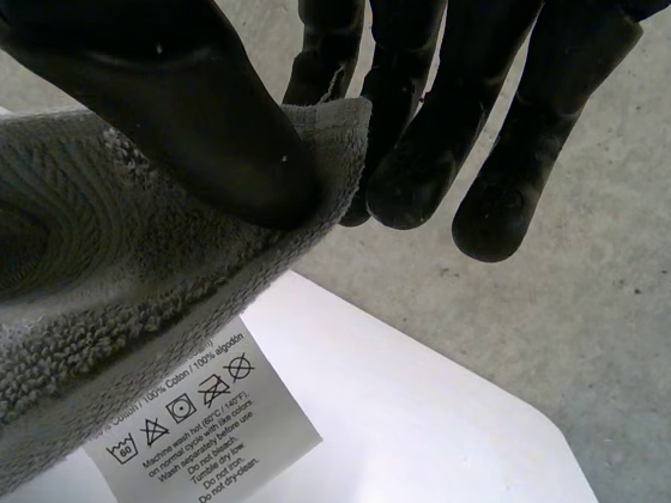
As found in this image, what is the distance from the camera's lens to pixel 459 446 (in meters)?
0.442

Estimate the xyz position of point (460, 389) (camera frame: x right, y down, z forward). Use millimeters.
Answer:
(156, 173, 583)

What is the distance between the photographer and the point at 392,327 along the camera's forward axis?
0.683 meters

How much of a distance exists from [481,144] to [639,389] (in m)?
0.399

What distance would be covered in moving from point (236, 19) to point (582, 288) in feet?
1.962

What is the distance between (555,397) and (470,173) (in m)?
0.337

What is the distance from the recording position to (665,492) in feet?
2.111

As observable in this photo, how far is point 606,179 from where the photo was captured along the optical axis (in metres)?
0.599

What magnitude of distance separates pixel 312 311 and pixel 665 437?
518 millimetres

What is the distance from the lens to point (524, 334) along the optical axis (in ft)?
2.132

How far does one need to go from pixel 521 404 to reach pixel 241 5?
2.214ft

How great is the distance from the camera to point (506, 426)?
545mm

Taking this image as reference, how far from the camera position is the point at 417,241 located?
0.658 meters

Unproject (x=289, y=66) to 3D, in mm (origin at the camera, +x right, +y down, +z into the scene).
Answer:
(-63, -254, 654)

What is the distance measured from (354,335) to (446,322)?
156 millimetres

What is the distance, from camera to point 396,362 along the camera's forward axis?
0.569 meters

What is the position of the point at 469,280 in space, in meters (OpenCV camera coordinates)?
(0.185, 0.041, 0.653)

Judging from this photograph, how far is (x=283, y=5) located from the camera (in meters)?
0.642
